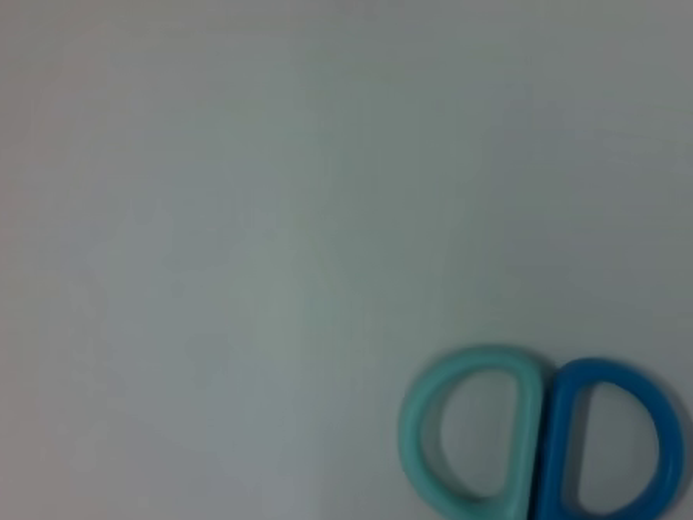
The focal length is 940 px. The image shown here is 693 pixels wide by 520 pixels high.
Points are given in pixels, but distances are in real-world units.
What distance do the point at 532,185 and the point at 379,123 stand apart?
33mm

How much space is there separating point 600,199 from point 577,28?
0.03 meters

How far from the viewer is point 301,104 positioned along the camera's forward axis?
189mm

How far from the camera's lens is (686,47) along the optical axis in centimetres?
18.9

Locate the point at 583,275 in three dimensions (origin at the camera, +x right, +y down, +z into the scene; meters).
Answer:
(0.046, 0.003, 0.189)

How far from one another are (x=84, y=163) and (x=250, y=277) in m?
0.04

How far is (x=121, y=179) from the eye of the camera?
0.19 m

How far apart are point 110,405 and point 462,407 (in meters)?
0.07

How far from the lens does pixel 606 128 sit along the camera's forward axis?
0.19 m

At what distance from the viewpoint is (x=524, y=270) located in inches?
7.45

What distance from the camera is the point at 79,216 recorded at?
189 millimetres

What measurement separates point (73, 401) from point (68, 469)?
0.046 ft

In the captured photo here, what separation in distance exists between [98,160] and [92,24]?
0.03m

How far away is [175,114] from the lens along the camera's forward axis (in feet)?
0.62

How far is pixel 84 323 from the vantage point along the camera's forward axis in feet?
0.62

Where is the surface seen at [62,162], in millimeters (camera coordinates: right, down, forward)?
(-57, -20, 189)

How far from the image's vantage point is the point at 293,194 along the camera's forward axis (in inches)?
7.45

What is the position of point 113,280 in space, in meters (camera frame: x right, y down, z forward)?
(-0.047, 0.004, 0.190)
